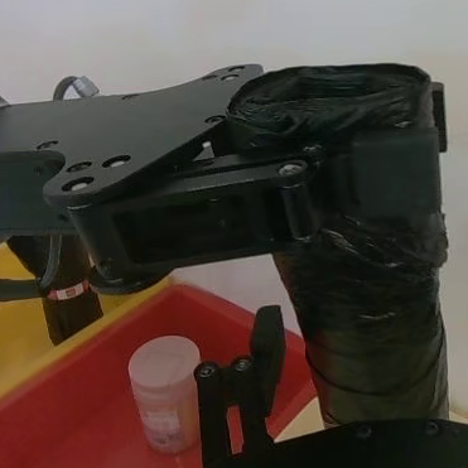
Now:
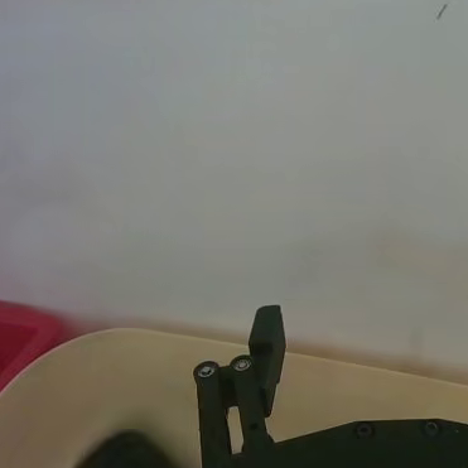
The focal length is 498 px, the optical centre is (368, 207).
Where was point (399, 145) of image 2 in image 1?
out of view
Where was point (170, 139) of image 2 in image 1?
out of view
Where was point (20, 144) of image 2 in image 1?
hidden
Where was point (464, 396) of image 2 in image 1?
out of view
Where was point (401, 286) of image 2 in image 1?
out of view
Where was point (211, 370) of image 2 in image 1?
on the gripper
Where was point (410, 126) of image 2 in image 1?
out of view
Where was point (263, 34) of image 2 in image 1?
out of view
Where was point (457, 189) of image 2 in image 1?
out of view
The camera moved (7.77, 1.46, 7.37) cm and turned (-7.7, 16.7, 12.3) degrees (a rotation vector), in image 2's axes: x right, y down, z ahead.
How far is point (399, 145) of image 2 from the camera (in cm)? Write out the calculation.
In image 1: out of view, so can't triangulate
Depth ≈ 22.2 cm
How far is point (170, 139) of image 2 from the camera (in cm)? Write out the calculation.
In image 1: out of view, so can't triangulate
Depth ≈ 23.9 cm
